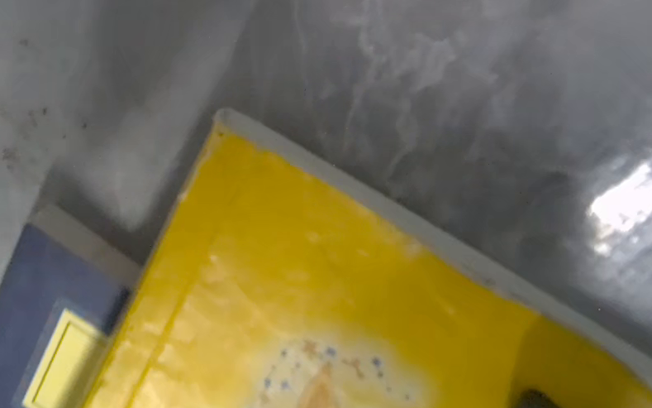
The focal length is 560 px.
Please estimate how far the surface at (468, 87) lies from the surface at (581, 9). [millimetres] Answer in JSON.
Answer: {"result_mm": 22}
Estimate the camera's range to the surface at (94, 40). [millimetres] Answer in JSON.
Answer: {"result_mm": 115}
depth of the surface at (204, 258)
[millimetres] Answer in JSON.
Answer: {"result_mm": 105}
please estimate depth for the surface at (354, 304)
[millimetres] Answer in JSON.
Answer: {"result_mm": 105}
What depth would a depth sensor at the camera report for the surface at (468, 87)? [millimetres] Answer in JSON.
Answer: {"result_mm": 110}
